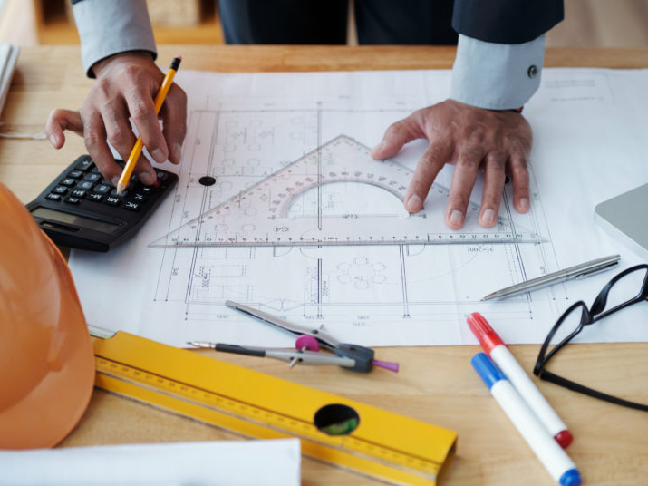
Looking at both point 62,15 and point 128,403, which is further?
point 62,15

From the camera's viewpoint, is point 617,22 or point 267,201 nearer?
point 267,201

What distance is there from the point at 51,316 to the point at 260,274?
0.26m

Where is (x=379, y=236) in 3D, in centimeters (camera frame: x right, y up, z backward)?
(7, 1, -82)

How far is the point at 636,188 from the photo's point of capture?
87cm

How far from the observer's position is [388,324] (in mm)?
717

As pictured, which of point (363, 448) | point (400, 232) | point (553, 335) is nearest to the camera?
point (363, 448)

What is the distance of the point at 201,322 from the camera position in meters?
0.72

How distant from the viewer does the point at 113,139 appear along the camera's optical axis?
887 millimetres

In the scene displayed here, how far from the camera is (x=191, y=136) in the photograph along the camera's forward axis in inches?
38.9

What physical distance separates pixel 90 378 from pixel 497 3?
74 centimetres

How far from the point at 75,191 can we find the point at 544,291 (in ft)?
1.99

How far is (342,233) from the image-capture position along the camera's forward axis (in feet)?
2.71

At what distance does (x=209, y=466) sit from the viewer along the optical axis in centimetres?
54

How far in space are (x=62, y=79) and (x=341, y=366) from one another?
2.53ft

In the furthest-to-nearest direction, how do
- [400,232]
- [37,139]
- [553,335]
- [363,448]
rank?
[37,139] → [400,232] → [553,335] → [363,448]

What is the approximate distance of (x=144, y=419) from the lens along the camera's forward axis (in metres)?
0.62

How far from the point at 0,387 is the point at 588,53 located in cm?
108

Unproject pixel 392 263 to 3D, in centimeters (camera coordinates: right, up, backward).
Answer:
(8, -3, -79)

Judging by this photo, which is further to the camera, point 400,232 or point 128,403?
point 400,232

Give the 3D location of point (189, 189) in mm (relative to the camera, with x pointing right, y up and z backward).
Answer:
(-189, 76, -897)

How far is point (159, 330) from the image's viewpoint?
71 centimetres

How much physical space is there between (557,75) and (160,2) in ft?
5.65
